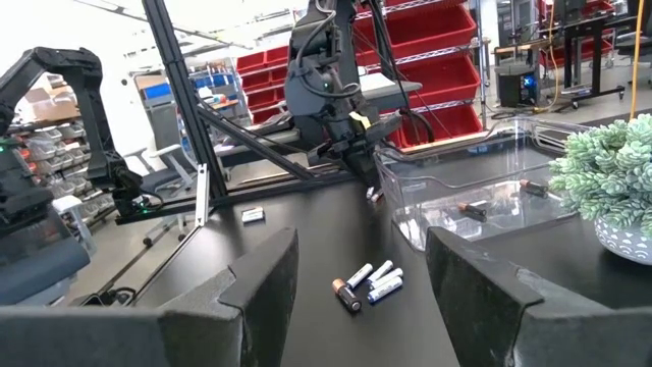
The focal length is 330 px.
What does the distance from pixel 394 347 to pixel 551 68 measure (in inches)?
168.37

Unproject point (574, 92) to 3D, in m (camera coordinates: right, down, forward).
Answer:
(2.529, -0.978, 3.386)

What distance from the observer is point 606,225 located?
31.4cm

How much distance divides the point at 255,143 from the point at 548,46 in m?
3.920

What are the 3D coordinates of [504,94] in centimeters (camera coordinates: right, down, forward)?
(191.0, -100.8, 358.3)

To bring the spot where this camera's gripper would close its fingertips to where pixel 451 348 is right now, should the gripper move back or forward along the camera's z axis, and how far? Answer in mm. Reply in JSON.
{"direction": "forward", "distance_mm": 167}

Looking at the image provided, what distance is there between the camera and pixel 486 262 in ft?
0.258

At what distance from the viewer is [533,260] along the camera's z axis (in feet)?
1.161

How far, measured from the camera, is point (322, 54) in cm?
47.9

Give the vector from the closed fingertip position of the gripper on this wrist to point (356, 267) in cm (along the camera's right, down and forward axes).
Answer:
(2.3, 8.3, 30.7)

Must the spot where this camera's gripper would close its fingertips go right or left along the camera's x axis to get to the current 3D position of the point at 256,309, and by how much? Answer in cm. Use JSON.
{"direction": "left", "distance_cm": 2.5}

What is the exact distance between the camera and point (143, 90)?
301.3 centimetres

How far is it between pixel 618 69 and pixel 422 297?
4.593 m

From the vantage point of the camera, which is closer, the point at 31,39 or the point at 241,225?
the point at 241,225

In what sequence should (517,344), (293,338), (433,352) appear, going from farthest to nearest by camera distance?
(293,338) > (433,352) > (517,344)

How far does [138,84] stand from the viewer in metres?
3.001

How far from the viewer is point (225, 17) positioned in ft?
12.260

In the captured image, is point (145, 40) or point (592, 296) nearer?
point (592, 296)

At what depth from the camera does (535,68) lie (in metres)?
3.398

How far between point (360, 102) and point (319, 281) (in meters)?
0.303

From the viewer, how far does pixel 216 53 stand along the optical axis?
12.696ft

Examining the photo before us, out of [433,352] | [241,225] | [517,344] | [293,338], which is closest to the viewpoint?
[517,344]

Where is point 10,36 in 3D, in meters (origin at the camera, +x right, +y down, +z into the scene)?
(-2.959, -1.395, 3.048)

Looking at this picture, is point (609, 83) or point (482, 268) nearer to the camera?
point (482, 268)

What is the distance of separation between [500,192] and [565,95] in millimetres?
3808

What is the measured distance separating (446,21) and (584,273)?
1363mm

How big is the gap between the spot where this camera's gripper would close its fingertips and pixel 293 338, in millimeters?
260
